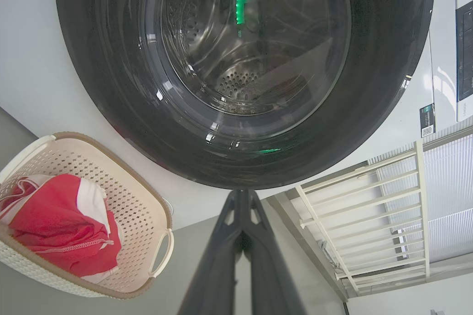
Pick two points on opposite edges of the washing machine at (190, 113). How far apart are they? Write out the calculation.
Actual size ≈ 89.6 cm
Edge pixels: (10, 113), (472, 113)
Size in the image = 472 - 10 = 462 px
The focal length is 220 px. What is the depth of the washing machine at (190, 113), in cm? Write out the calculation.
Depth = focal length × actual size / size in the image = 220 × 89.6 / 462 = 42.7 cm
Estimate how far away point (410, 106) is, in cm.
39.3
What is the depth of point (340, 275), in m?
2.679
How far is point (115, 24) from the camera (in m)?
0.302
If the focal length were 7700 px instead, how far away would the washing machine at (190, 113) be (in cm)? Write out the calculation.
Depth = focal length × actual size / size in the image = 7700 × 89.6 / 462 = 1493.3 cm
